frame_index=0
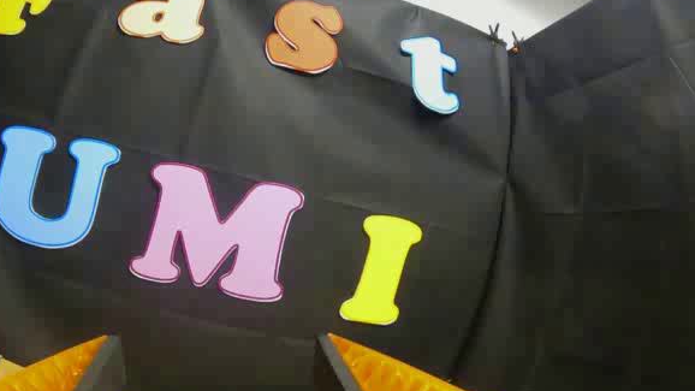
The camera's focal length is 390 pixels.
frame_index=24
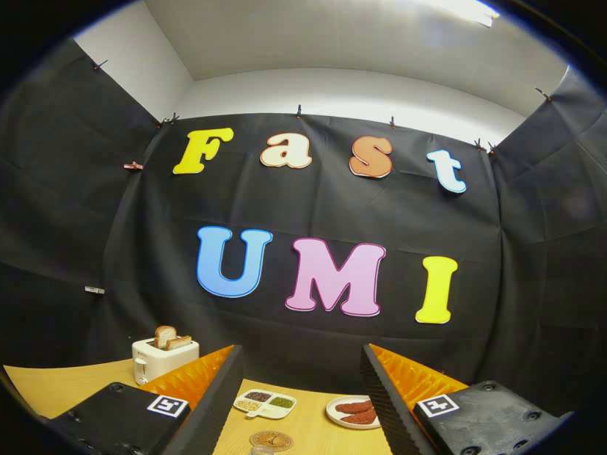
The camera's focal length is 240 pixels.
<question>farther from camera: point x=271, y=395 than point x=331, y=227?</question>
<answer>nope</answer>
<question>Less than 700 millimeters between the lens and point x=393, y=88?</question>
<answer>nope</answer>
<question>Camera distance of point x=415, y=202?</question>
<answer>approx. 936 millimeters</answer>
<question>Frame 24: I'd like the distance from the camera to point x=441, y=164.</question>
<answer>approx. 1016 millimeters</answer>
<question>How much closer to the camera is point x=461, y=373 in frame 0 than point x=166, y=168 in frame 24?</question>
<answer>183 millimeters</answer>
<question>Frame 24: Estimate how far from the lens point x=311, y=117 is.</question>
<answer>approx. 1175 millimeters</answer>
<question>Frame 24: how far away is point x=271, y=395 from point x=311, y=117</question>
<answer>approx. 1415 millimeters</answer>
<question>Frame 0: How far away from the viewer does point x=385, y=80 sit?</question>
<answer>approx. 1046 millimeters</answer>
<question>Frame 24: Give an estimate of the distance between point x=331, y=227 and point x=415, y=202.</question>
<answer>approx. 387 millimeters</answer>
